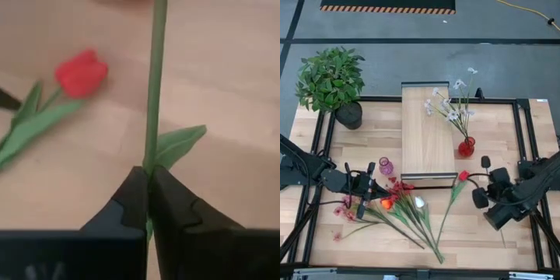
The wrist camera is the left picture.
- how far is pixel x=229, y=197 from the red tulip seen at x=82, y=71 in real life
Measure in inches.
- Approx. 6.7 inches
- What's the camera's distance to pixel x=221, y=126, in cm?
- Approx. 23.7 centimetres
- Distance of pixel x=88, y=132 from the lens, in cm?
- Approx. 23.5 centimetres
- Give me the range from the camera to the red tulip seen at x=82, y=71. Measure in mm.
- Approx. 213 millimetres
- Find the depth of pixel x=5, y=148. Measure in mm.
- Approx. 227 millimetres
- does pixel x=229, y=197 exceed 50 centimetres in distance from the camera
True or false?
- False
